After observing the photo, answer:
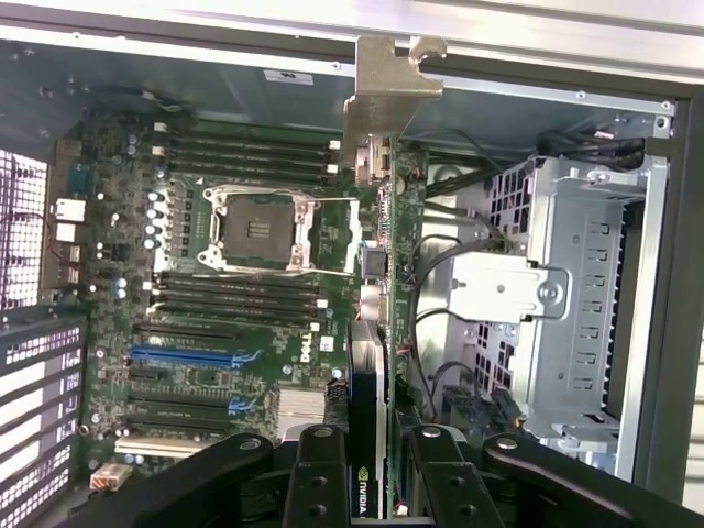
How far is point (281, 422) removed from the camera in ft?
1.247

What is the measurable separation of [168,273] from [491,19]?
37.6 cm

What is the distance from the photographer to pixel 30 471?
0.320 m

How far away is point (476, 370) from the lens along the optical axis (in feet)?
1.295

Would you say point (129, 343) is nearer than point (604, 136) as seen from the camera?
No

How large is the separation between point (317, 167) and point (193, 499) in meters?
0.325

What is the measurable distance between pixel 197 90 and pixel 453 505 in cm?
31.9

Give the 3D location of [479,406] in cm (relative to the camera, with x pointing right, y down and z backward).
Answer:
(9.0, 9.7, -30.4)

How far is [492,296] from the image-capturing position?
0.309 metres

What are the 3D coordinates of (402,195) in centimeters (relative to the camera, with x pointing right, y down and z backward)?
(4.5, -6.5, -38.5)

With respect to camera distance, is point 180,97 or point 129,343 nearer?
point 180,97

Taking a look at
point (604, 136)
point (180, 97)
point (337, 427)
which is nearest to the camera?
point (337, 427)

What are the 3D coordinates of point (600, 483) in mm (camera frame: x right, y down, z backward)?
(49, 42, -84)

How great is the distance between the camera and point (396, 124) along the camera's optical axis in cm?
14.5

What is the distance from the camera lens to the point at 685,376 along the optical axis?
24.7cm

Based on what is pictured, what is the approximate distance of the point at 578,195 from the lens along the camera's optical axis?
0.976 ft

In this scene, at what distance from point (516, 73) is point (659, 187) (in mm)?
105

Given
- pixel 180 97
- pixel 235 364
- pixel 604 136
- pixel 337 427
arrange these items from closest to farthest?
pixel 337 427
pixel 604 136
pixel 180 97
pixel 235 364

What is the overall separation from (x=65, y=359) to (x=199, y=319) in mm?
109

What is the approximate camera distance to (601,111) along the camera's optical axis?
0.258 meters

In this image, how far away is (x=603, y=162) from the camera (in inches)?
11.23

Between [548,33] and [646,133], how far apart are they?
19.7 cm
